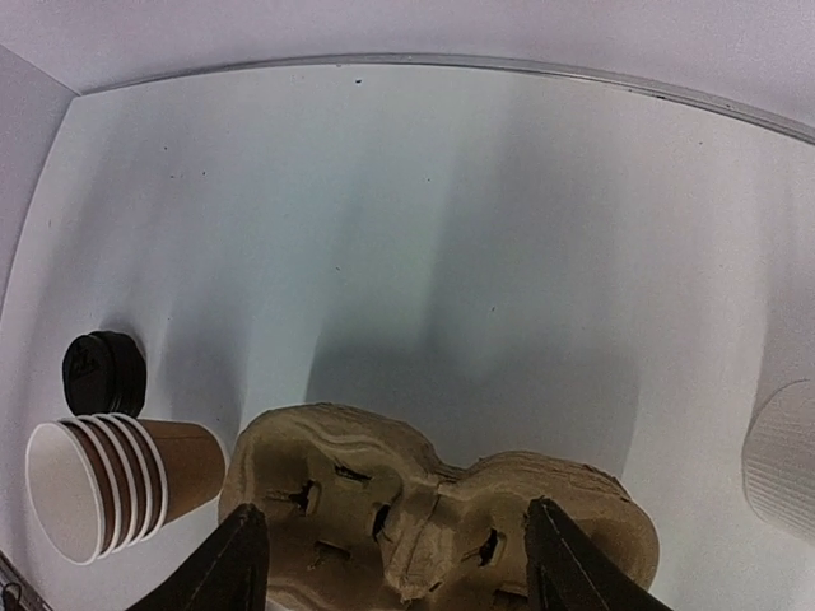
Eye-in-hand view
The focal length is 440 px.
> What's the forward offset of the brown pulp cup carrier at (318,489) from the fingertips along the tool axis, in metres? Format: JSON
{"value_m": 0.102}
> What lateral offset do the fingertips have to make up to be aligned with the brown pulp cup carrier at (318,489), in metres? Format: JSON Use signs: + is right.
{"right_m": -0.043}
